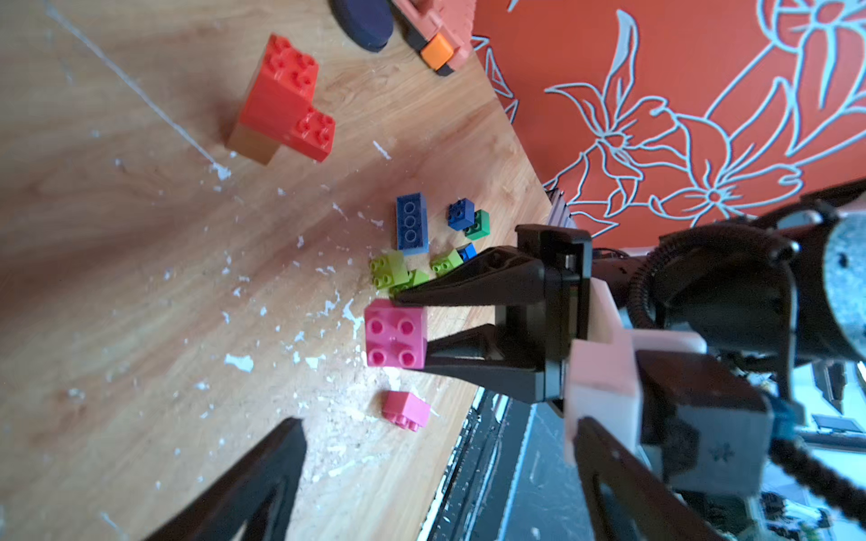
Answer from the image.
A pointer held at the brown brick near (253, 142) should indicate the long blue brick near (412, 223). Which way in the image does it aim horizontally, left or right?

right

Seen from the camera, does reaching the dark green brick near (478, 224) from its right put the hand between the brown brick near (253, 142) and the dark green brick near (478, 224)?

no

Which gripper side, right or left, should face the dark green brick near (478, 224) for a sideways push, as the camera sees it?

right

Suppose the image is a map with north at the top. Is the dark green brick near (478, 224) north of the brown brick near (253, 142)?

no

